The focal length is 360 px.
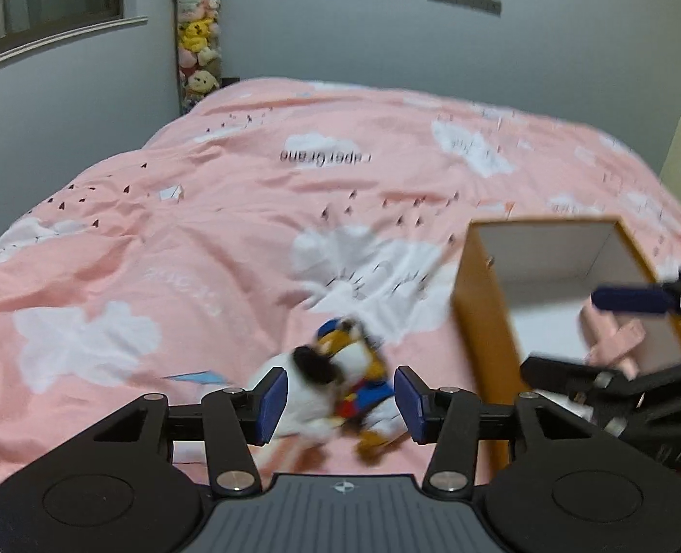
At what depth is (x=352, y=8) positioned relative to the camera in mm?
1631

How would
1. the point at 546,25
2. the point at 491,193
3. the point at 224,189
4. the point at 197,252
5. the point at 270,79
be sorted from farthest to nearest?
the point at 546,25 > the point at 270,79 > the point at 491,193 > the point at 224,189 > the point at 197,252

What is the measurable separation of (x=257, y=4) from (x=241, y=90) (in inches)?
44.57

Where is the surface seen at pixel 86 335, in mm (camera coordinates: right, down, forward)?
(-209, 47, 242)

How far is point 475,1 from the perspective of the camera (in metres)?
1.494

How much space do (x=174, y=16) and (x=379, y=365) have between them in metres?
2.314

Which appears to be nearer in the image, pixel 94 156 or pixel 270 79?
pixel 270 79

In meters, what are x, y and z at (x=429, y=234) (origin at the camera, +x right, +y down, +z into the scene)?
(0.125, -0.059, 0.498)

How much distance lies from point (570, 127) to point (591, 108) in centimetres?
96.0

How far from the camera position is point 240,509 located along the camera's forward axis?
0.050 metres

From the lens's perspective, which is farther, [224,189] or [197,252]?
[224,189]

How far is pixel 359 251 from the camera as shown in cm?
47.4

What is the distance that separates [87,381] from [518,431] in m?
0.258

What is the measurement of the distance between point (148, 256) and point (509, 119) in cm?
124.6

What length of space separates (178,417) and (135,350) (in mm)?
192

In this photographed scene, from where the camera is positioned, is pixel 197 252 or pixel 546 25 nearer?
pixel 197 252

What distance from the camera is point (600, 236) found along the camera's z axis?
1.235 feet

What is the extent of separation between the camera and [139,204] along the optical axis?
48.6 centimetres

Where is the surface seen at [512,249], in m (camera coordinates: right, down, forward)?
(0.202, -0.033, 0.391)

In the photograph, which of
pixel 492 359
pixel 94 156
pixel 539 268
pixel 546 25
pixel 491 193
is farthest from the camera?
pixel 546 25

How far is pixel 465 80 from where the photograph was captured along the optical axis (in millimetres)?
1810

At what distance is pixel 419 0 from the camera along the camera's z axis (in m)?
1.551

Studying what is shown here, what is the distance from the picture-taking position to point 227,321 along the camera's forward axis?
32.2 cm
